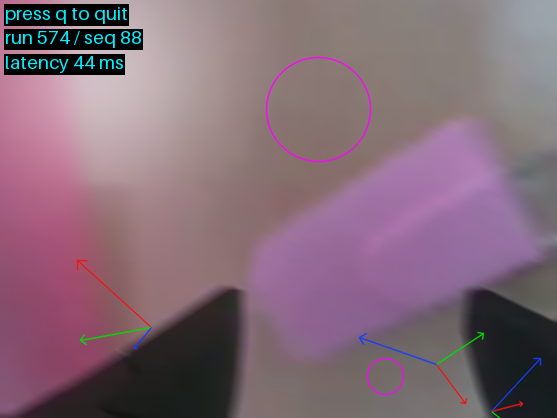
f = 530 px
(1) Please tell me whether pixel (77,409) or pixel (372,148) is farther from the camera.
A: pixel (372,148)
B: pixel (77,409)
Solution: A
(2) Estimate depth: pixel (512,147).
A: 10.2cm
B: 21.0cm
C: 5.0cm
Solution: A
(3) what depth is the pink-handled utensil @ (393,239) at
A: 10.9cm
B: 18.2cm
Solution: A
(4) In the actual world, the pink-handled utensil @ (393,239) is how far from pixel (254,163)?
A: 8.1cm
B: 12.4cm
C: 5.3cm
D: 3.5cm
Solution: D
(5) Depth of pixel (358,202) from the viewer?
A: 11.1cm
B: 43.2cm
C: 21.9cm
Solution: A
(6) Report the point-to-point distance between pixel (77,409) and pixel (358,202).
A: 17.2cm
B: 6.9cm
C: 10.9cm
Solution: B
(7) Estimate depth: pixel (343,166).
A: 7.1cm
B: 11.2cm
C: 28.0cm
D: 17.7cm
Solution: B
